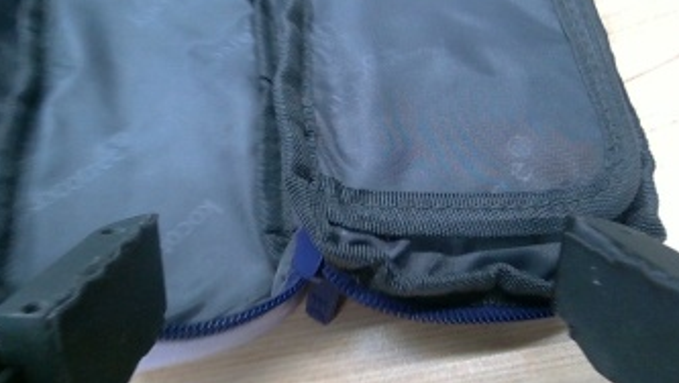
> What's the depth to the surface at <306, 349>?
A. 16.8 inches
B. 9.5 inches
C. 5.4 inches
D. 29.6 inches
C.
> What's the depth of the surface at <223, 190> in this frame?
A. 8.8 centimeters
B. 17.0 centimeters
B.
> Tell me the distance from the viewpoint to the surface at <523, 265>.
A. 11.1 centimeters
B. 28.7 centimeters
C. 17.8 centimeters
A.
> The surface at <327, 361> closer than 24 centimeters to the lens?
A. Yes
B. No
A.
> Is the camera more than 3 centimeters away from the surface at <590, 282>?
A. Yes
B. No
A.
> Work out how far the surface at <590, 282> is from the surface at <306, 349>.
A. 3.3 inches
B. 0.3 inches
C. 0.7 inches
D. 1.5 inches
A.
